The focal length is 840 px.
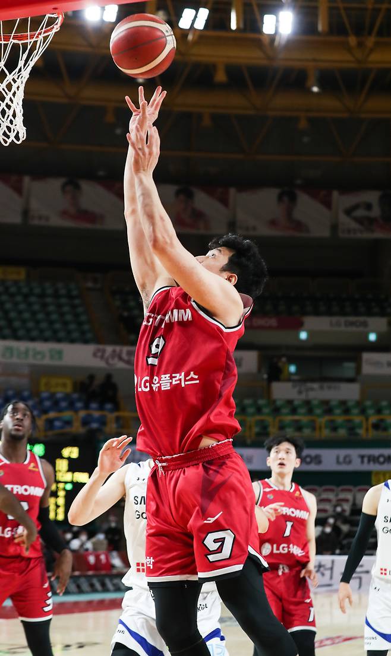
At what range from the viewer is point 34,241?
27094 mm

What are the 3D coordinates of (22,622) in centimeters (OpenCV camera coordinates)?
(-114, 194, 551)

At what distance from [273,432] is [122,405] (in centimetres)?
384

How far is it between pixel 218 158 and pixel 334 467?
11808 mm

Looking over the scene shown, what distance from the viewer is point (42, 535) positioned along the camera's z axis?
6117 millimetres

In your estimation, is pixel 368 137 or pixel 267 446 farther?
pixel 368 137

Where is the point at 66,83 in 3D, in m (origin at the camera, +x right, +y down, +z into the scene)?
(-3.18, -6.05, 20.72)

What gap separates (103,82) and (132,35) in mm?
18385

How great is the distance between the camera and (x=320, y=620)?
11320 millimetres

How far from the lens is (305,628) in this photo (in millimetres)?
6059

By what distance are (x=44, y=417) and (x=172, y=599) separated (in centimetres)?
1442

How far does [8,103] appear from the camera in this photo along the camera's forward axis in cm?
588

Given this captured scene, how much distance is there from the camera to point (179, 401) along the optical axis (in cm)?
318

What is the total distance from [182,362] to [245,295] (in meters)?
0.45

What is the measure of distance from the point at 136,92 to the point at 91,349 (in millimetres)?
6717

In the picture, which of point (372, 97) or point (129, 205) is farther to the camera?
point (372, 97)

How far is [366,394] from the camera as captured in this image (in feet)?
75.0

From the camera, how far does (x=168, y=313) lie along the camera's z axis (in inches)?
132

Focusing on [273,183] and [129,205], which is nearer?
[129,205]

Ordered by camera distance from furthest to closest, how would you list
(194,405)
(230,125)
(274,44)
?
(230,125)
(274,44)
(194,405)

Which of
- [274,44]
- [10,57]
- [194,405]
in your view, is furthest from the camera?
[10,57]

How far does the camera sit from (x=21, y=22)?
9.48 meters

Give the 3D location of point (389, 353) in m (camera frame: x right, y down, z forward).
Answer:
(5.33, 0.70, 23.03)
